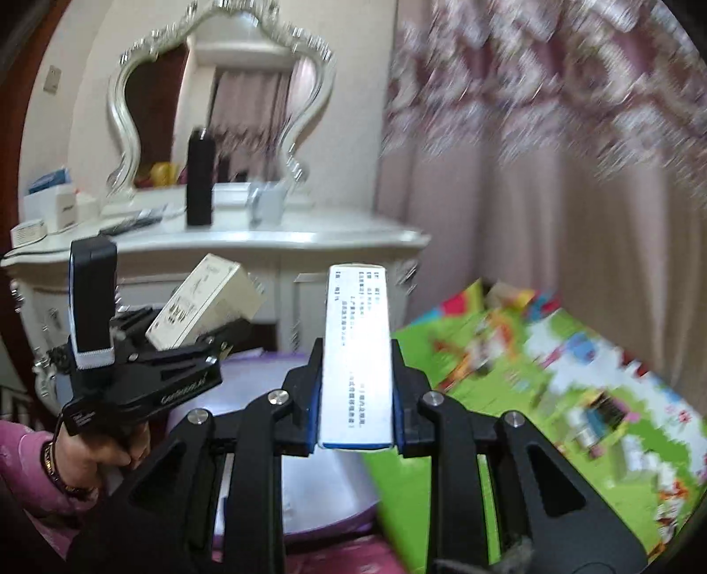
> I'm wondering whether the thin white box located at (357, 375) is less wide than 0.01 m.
No.
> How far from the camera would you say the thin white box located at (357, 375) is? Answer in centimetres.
9.3
